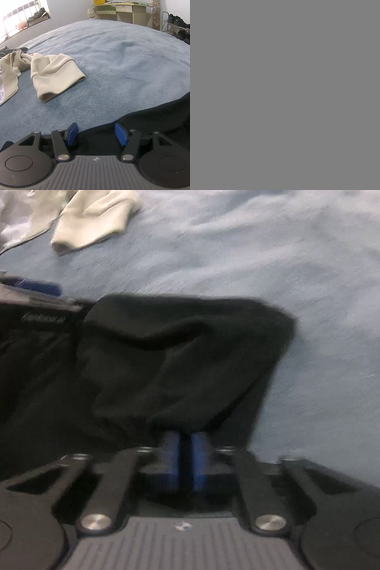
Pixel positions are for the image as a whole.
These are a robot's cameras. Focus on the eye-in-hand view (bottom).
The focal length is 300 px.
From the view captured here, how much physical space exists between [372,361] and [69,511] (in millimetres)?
165

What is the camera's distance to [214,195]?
0.343 meters

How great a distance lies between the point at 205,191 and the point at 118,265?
20.5 centimetres

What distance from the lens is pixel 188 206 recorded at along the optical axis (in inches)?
13.02

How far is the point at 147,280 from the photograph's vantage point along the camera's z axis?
24.1 cm

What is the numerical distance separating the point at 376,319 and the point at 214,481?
0.515 ft

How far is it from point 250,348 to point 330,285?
0.328 ft

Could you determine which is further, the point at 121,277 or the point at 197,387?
the point at 121,277

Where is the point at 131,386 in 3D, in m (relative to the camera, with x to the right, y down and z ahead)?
(-0.031, 0.003, 0.156)

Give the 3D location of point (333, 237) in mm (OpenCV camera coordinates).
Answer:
(135, -133, 231)

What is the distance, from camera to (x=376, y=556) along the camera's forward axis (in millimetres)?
43

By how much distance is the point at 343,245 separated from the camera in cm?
22.2

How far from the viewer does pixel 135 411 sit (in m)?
0.148

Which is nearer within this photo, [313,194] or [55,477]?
[55,477]

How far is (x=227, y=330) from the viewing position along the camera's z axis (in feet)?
0.491

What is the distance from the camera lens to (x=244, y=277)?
216mm

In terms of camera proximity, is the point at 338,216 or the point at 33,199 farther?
the point at 33,199
